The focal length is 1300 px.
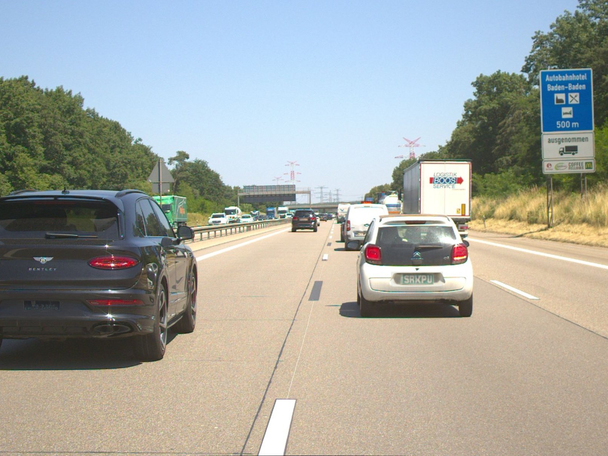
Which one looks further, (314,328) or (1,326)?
(314,328)

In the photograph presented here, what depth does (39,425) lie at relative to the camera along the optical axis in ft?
29.9

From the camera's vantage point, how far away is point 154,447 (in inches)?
325

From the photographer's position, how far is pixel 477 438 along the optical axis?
8.48 m

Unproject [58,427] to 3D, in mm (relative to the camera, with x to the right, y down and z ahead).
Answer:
(-1682, 1360, 8925)

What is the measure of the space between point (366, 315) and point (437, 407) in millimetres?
8231

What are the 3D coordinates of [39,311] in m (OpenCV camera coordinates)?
(-2.04, 0.64, 10.06)

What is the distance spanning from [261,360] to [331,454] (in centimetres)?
491

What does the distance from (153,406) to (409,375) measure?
2.73 meters

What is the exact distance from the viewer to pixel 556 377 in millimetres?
11602

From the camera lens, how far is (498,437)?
335 inches

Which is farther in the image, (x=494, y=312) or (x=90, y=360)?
(x=494, y=312)

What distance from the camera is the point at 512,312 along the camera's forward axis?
61.6 feet

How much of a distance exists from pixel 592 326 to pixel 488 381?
5457 mm

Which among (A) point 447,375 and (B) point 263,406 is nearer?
(B) point 263,406

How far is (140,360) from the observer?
1100 centimetres

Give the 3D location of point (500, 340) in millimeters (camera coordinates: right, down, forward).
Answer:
(2225, 1263, 14735)

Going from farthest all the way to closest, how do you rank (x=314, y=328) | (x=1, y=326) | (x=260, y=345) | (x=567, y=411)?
(x=314, y=328)
(x=260, y=345)
(x=1, y=326)
(x=567, y=411)

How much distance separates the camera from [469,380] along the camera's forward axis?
37.3 feet

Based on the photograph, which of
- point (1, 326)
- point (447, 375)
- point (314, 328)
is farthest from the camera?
point (314, 328)

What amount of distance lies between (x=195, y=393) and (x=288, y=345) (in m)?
3.89

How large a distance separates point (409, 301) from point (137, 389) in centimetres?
668

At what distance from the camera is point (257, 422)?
30.6ft
